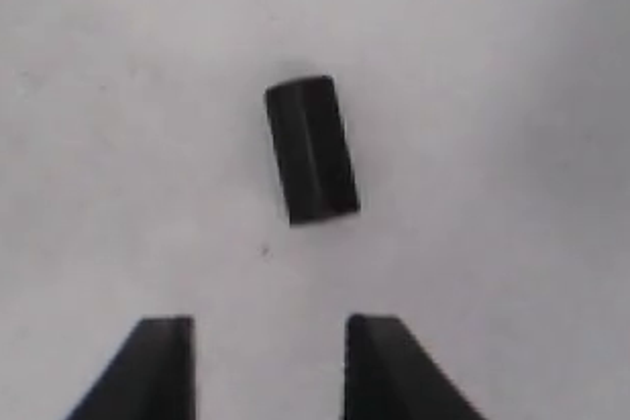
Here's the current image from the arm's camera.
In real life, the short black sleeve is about 3cm long.
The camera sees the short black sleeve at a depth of 24cm.
